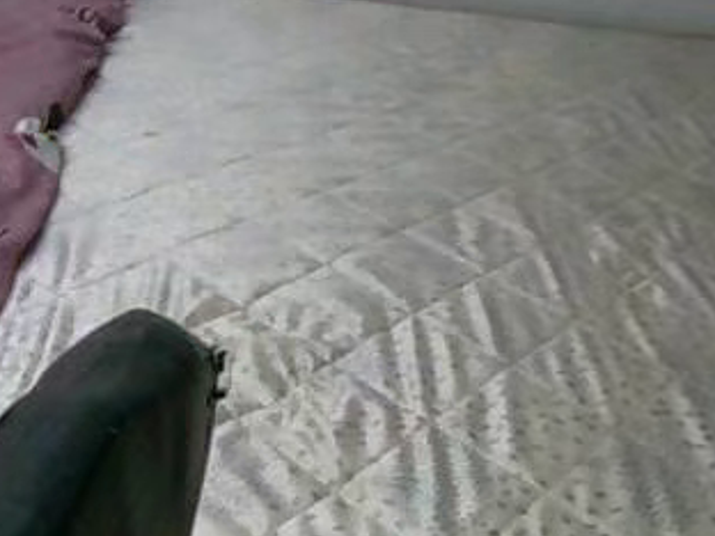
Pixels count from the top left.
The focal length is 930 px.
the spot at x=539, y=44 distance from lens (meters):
1.307
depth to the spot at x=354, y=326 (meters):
0.727
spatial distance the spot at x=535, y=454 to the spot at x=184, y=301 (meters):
0.294
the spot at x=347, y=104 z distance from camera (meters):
1.072
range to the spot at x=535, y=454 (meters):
0.625
